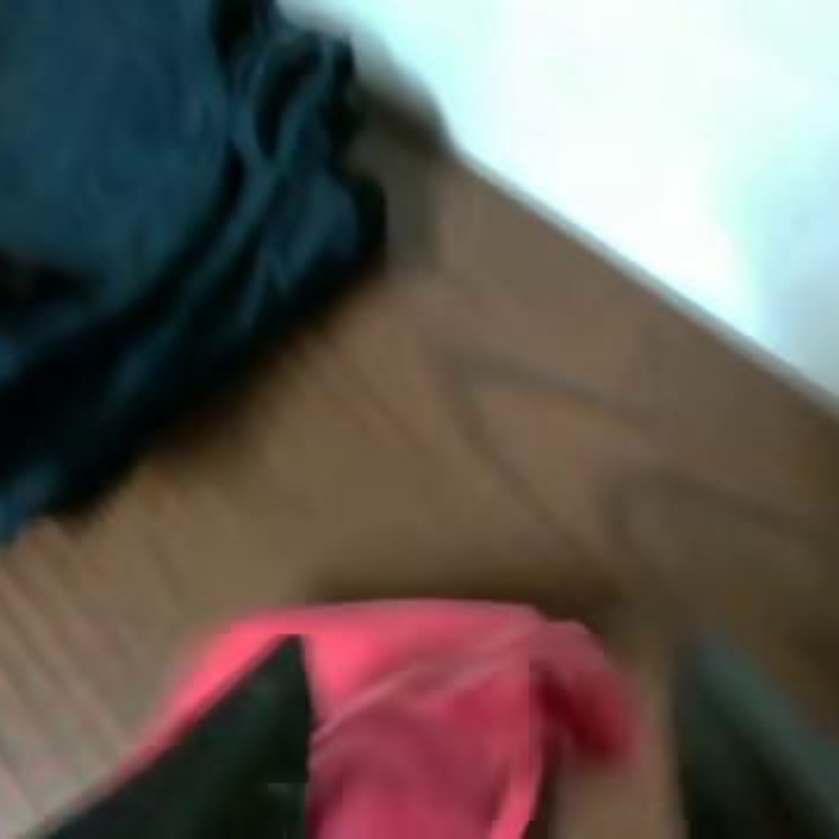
Forward distance along the gripper's pointing direction, fingertips to the coral cloth seen at [422, 698]? Answer in a sentence.
The approach depth from the fingertips to the coral cloth seen at [422, 698] is about 12.1 centimetres.
How far to the left or right of where the gripper is pointing is the coral cloth seen at [422, 698]? Answer in a sentence.
Measured sideways from the fingers, the position of the coral cloth seen at [422, 698] is 2.2 centimetres to the left.
